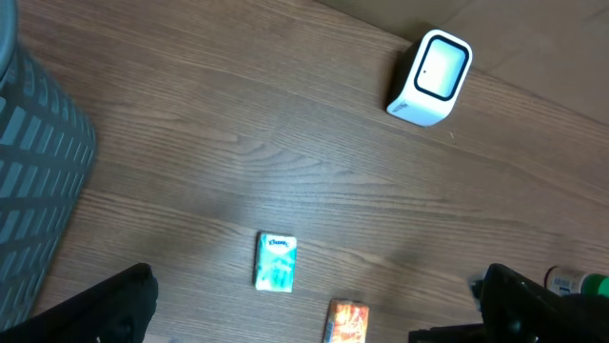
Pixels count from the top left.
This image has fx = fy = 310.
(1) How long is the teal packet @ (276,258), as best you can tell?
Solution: About 0.075 meters.
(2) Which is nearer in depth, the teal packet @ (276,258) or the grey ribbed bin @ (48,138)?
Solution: It looks like the grey ribbed bin is nearer.
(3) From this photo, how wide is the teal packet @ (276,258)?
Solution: I'd say 0.052 meters.
